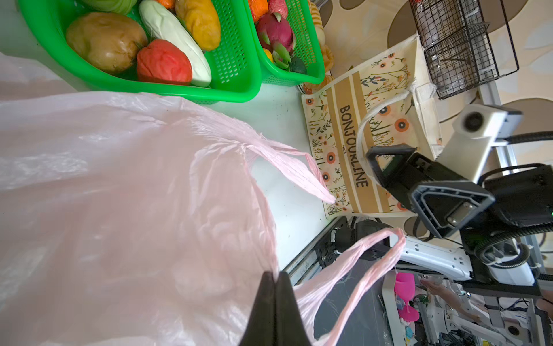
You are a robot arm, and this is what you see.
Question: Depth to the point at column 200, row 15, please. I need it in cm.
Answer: Maybe 30.4 cm.

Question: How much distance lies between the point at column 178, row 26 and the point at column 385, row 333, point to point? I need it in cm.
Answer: roughly 101.4 cm

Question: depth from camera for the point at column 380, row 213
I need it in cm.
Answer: It's about 49.9 cm away.

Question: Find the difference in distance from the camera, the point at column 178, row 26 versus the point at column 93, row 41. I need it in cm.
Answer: About 7.9 cm.

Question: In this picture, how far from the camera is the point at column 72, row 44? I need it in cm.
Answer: Maybe 21.1 cm.

